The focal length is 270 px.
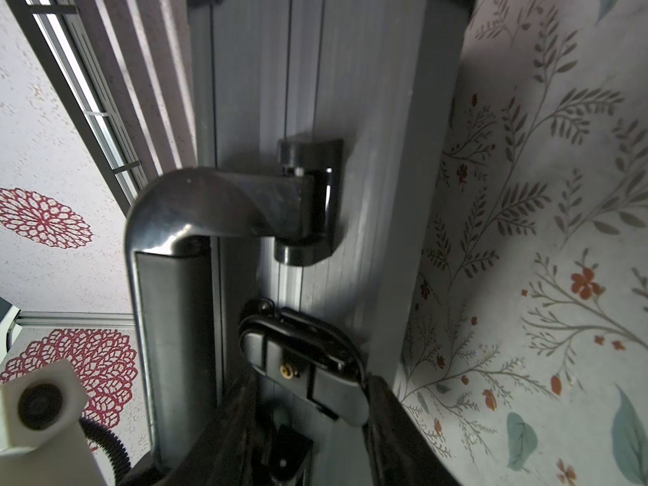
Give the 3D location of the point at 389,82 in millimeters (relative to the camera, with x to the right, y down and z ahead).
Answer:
(18, -41, 75)

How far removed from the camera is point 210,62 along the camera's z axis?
3.76 inches

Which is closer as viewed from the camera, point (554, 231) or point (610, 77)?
point (610, 77)

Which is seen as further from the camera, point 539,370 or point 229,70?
point 539,370

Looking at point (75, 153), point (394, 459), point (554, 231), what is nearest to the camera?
point (394, 459)

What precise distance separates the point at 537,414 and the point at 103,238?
0.747 m

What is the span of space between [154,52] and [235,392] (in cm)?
42.2

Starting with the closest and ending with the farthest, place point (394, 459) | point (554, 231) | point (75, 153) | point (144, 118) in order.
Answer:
point (394, 459)
point (554, 231)
point (144, 118)
point (75, 153)

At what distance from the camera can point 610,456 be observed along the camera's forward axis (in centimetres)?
12.5

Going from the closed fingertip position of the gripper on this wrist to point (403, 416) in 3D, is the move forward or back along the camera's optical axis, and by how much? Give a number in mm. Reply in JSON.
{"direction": "back", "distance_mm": 21}

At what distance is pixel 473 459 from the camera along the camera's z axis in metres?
0.203

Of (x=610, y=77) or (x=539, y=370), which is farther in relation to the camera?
(x=539, y=370)

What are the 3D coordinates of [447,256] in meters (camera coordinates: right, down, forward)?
(0.104, 0.010, 0.236)

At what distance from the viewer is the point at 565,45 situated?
0.146 metres

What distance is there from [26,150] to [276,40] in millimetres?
580

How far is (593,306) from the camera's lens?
13.1 centimetres

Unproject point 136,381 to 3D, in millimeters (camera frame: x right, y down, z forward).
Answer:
(-552, 378, 774)

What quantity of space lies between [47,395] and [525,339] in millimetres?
251

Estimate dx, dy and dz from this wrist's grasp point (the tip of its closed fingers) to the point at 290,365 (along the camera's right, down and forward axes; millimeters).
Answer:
(-8, -7, 5)

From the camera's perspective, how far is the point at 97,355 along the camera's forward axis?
0.796m

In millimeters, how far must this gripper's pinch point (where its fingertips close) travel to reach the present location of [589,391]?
131

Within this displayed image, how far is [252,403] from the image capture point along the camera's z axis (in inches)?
3.60

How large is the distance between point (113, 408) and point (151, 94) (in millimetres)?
794

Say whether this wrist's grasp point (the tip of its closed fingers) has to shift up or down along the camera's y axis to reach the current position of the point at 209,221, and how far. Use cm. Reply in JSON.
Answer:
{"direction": "up", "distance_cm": 5.5}

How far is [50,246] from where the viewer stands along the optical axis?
22.91 inches

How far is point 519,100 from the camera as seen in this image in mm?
173

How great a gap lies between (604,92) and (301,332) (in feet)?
0.548
